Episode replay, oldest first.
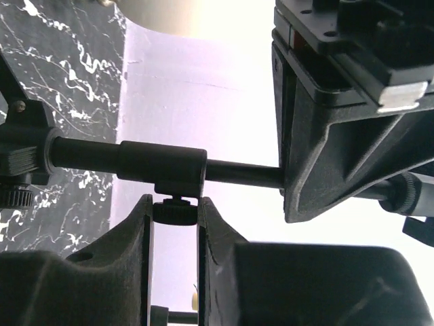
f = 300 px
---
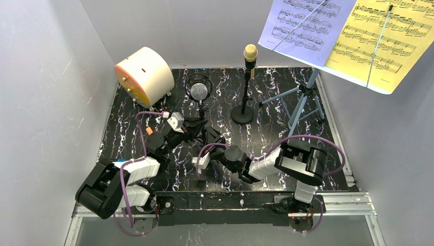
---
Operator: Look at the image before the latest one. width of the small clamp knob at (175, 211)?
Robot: 1.8 cm
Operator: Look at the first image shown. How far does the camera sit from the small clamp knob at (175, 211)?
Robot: 11.9 cm
